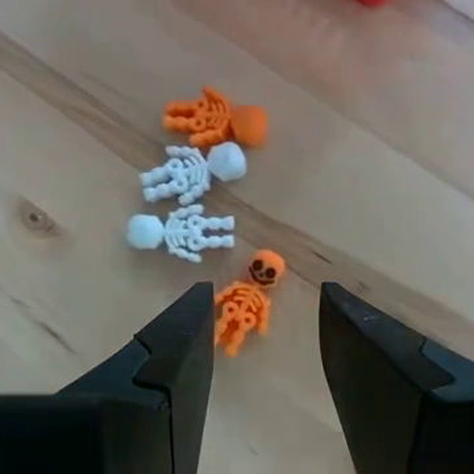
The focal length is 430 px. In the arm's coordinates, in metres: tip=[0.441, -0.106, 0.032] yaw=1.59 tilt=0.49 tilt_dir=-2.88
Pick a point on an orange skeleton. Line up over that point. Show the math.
Orange skeleton: at (248, 302)
Going straight down, the gripper lands at: (278, 302)
Offset right in the picture ≈ -0.010 m
Offset up in the picture ≈ 0.001 m
Picture right, in the arm's axes = (cos(yaw), sin(yaw)) = (cos(1.59), sin(1.59)) = (-0.019, 1.000)
Picture up, in the arm's axes = (-sin(yaw), cos(yaw)) = (-1.000, -0.019)
Move = offset right × picture right + offset up × picture up = -0.010 × (-0.019, 1.000) + 0.001 × (-1.000, -0.019) = (-0.001, -0.010) m
New position = tip + move = (0.441, -0.106) + (-0.001, -0.010) = (0.440, -0.116) m
Length of the move = √((-0.001)² + (-0.010)²) = 0.010 m
Lined up before moving (within 0.02 m)? 0.010 < 0.02, so yes
